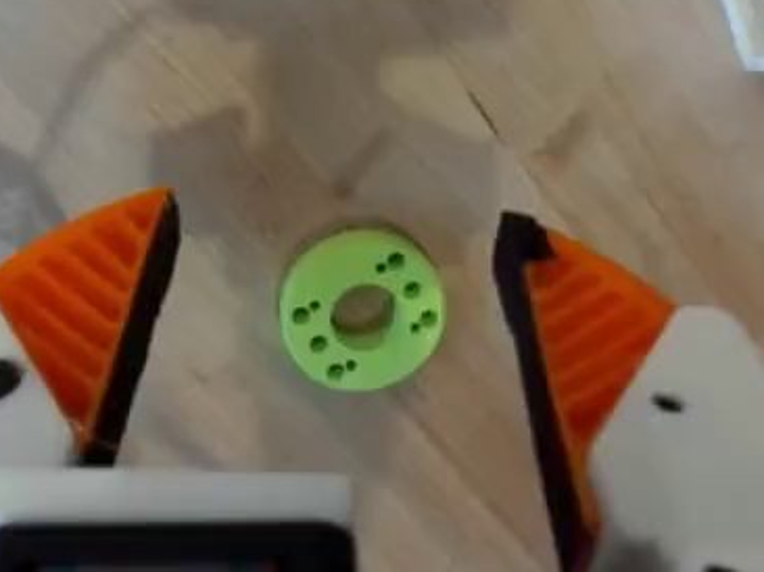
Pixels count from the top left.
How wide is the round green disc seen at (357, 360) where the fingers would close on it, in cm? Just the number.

8.7

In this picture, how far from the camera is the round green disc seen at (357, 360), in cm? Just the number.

40.8

